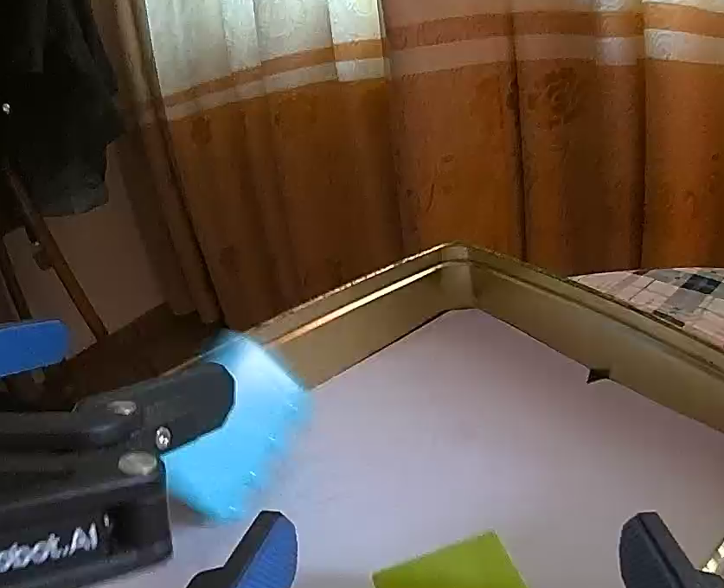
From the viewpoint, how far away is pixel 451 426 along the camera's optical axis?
0.22 meters

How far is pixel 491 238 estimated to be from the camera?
72.2 cm

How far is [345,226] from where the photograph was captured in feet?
3.26

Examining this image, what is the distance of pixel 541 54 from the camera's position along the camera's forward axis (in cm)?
59.3

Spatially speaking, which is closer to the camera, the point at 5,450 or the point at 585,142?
the point at 5,450

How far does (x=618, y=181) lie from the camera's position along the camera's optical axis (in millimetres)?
576

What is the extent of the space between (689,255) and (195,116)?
1.11 m

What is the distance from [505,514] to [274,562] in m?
0.11

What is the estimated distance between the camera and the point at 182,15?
1098 mm

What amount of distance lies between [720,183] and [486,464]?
0.51m

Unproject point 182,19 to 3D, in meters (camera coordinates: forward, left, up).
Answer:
(1.099, 0.446, 0.660)

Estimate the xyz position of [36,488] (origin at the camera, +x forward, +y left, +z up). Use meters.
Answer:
(0.074, 0.057, -0.029)

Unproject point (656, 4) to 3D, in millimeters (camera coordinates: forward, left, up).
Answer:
(446, -290, 327)

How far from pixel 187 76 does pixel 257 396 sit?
1.22 m

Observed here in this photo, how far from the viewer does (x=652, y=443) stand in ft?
0.60

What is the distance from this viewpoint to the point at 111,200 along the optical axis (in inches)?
59.18

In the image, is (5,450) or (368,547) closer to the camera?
(5,450)

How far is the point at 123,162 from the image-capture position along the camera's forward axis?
4.884ft

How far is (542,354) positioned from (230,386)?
0.16 meters

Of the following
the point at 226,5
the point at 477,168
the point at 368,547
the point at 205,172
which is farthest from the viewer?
the point at 205,172

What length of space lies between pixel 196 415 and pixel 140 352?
65.74 inches

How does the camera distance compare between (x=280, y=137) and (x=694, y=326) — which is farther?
(x=280, y=137)

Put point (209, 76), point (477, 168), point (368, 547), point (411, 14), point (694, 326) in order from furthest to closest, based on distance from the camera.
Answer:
point (209, 76) → point (477, 168) → point (411, 14) → point (694, 326) → point (368, 547)
